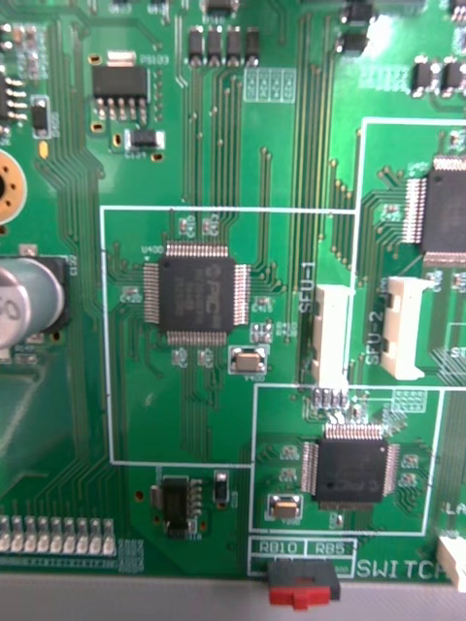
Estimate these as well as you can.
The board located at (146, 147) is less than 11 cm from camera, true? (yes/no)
yes

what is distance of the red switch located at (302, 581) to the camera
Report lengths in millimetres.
about 54 mm

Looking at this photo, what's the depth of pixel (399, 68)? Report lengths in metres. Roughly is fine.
about 0.04 m

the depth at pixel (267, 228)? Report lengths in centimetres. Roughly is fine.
about 5 cm

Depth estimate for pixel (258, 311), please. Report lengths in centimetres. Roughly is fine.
about 5 cm

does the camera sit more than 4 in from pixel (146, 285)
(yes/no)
no

